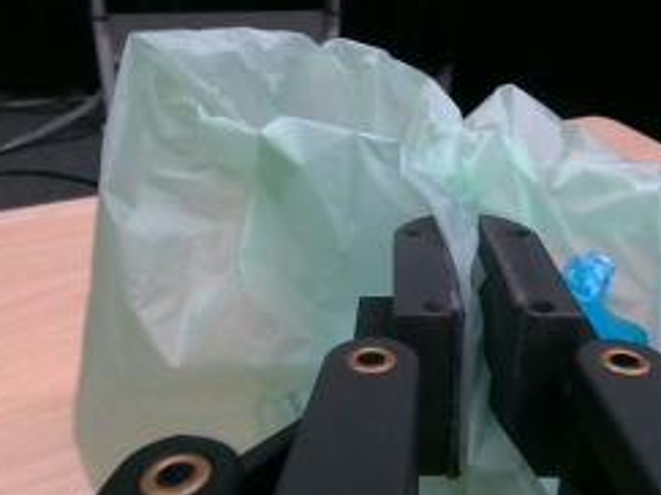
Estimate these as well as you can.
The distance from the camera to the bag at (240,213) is 5.9 inches.
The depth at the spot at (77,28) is 86.7 inches.
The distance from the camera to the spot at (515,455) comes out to 3.4 inches.
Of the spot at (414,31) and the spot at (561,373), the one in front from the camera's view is the spot at (561,373).
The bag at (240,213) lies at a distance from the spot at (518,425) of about 3.5 inches.
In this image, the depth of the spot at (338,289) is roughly 5.5 inches.
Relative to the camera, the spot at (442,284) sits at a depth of 3.5 inches.
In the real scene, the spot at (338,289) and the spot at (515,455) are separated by 2.5 inches, point to point.
